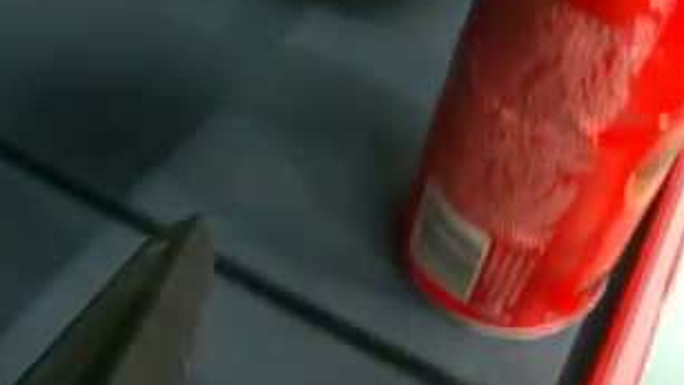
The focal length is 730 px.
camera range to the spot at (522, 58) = 0.14 m
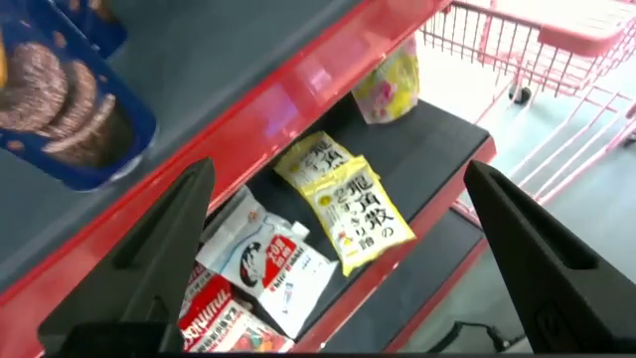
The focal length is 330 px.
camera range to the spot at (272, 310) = 0.53 m
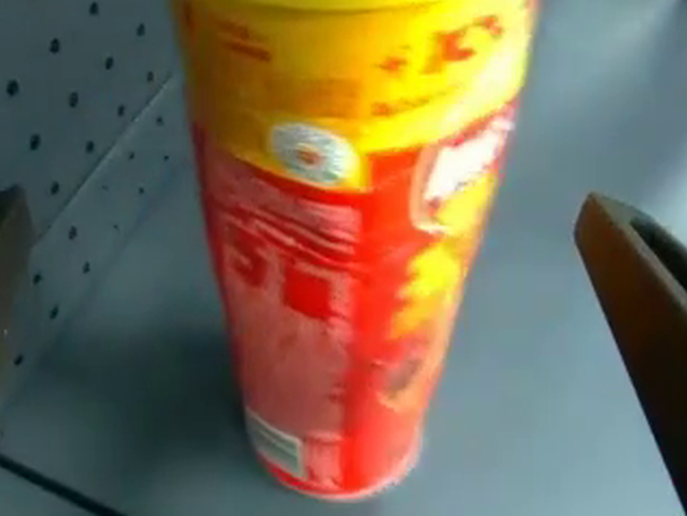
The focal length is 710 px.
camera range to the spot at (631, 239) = 0.11 m
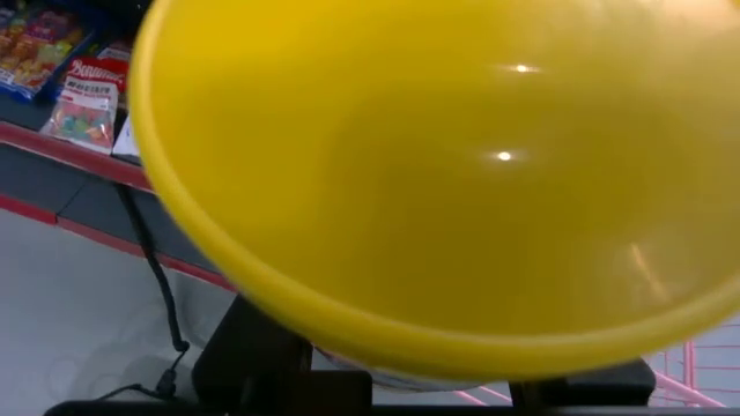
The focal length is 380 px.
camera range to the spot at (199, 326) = 0.98 m
